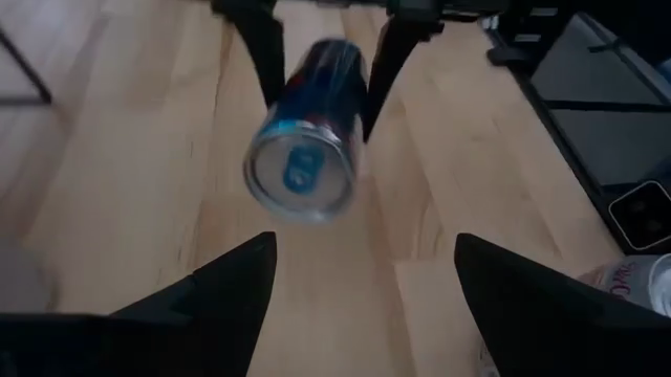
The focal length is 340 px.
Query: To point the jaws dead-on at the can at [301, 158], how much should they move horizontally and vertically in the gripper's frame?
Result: left: 2.5 cm; up: 2.1 cm
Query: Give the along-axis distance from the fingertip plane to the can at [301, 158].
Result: 3.5 cm
